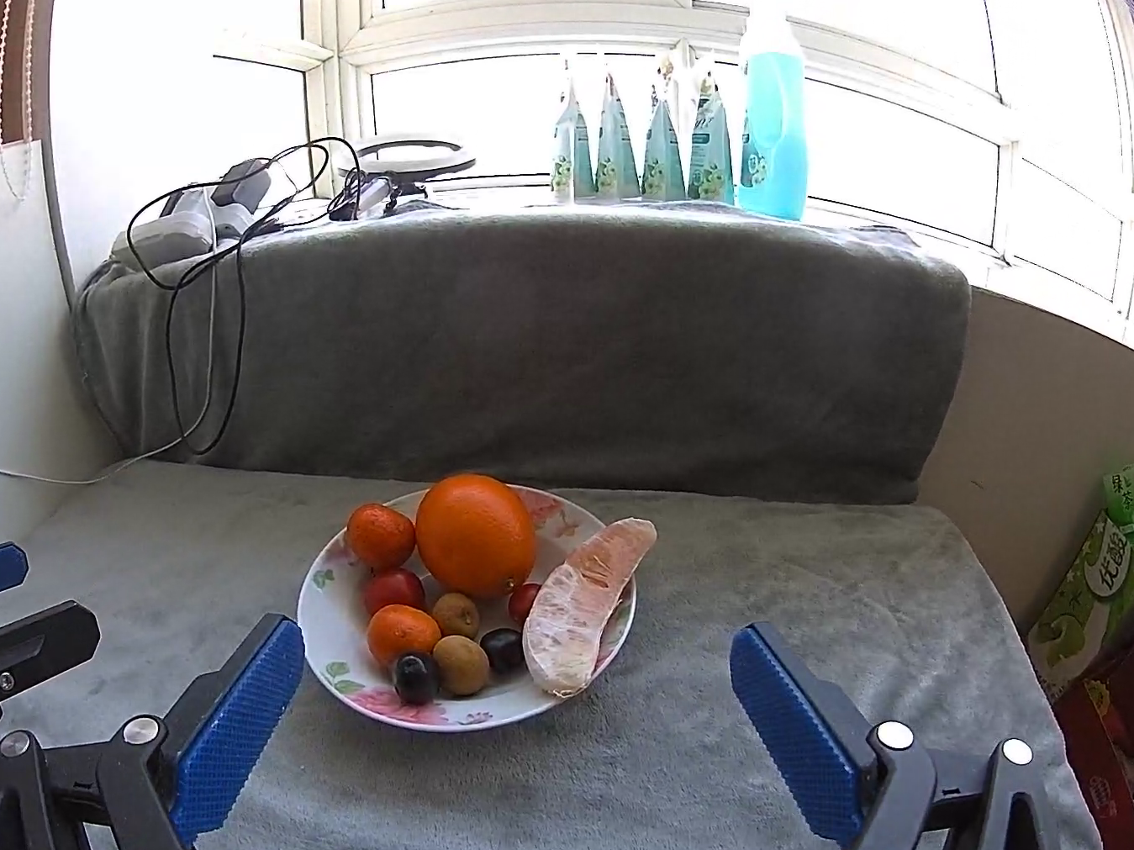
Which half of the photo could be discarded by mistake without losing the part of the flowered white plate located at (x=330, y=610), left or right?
Right
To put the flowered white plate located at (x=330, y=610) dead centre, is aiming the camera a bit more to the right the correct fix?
No
